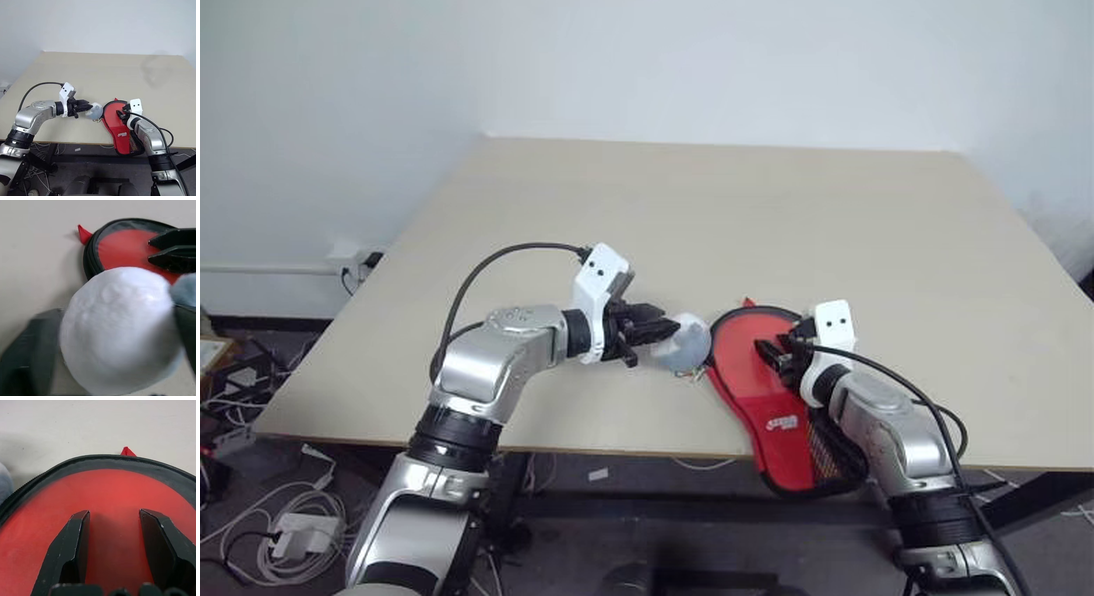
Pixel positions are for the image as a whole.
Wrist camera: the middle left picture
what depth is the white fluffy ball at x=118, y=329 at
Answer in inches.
3.5 in
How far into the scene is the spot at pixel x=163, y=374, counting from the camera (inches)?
3.8 in
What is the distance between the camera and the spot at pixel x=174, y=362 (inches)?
3.8 in
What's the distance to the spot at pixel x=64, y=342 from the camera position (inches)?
4.2 in
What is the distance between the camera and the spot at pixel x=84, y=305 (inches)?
4.1 in
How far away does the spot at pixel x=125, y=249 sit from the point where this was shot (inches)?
8.1 in
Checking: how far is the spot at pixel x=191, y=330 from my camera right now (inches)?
3.2 in
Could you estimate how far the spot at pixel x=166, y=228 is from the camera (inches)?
9.7 in
